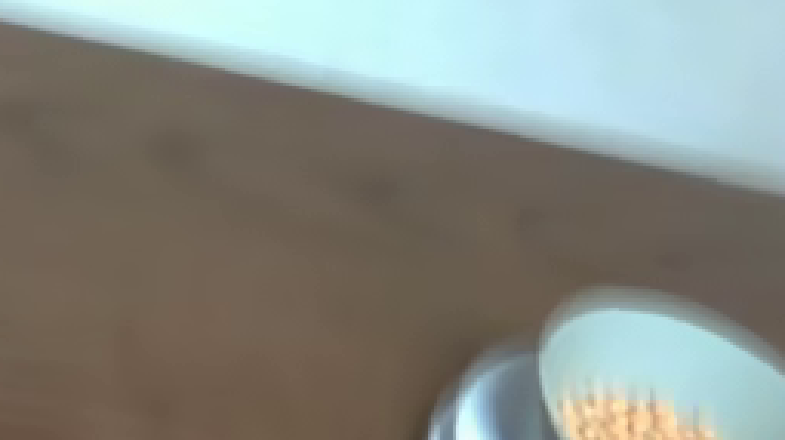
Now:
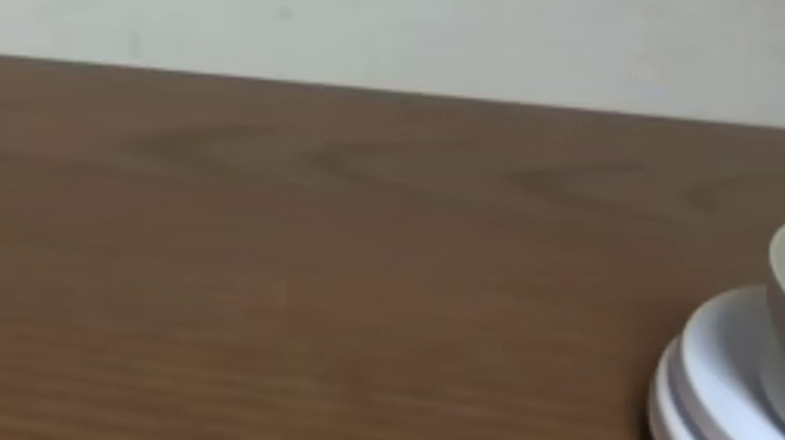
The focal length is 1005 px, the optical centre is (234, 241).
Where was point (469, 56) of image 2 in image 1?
[325, 50]
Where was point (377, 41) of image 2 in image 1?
[236, 23]
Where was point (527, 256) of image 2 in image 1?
[344, 281]
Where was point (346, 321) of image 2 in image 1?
[157, 342]
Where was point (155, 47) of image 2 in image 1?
out of view
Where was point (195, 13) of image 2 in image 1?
out of view
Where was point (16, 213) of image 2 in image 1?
out of view
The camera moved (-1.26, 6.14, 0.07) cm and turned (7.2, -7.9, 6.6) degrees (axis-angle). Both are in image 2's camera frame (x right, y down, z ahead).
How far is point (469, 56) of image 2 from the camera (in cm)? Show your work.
Same point in image 1: (325, 50)
Lens distortion: small
Without the rotation = (325, 50) rotated by (-7.2, 7.9, -6.6) degrees = (449, 159)
Parallax in y = 159 - 56 = 103 px
Pixels from centre = 159 - 241 = -82 px
Depth = (focal length * move down - pixels from centre * move ahead) / parallax = (1005 * 6.14 - (-82) * 0.07) / 103 = (6170.7 - (-5.74)) / 103 = 6176.44 / 103 = 60.0 cm
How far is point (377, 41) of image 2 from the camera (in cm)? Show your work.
Same point in image 1: (236, 23)
Lens distortion: small
Without the rotation = (236, 23) rotated by (-7.2, 7.9, -6.6) degrees = (356, 144)
Parallax in y = 144 - 41 = 103 px
Pixels from centre = 144 - 241 = -97 px
Depth = (focal length * move down - pixels from centre * move ahead) / parallax = (1005 * 6.14 - (-97) * 0.07) / 103 = (6170.7 - (-6.79)) / 103 = 6177.49 / 103 = 60.0 cm
